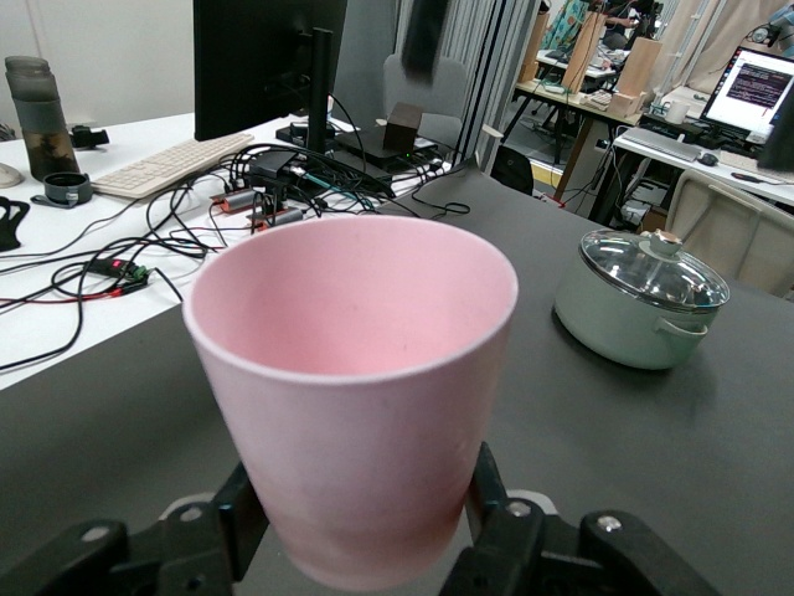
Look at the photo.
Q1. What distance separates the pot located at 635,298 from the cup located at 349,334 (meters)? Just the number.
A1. 0.657

